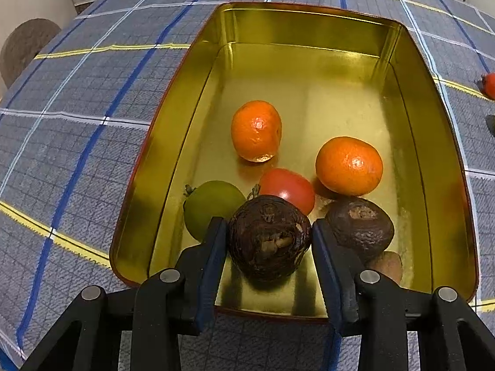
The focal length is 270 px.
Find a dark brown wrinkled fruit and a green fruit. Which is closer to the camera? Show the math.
Dark brown wrinkled fruit: at (267, 239), depth ≈ 10.3 cm
Green fruit: at (208, 209), depth ≈ 13.0 cm
Depths: 10.3 < 13.0
Closer to the camera: dark brown wrinkled fruit
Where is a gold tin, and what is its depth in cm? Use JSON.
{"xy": [436, 104], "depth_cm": 15.6}
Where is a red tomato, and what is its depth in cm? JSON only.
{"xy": [289, 189], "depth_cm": 14.1}
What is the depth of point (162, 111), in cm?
14.7
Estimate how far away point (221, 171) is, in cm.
17.8
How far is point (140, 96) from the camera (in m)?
0.222
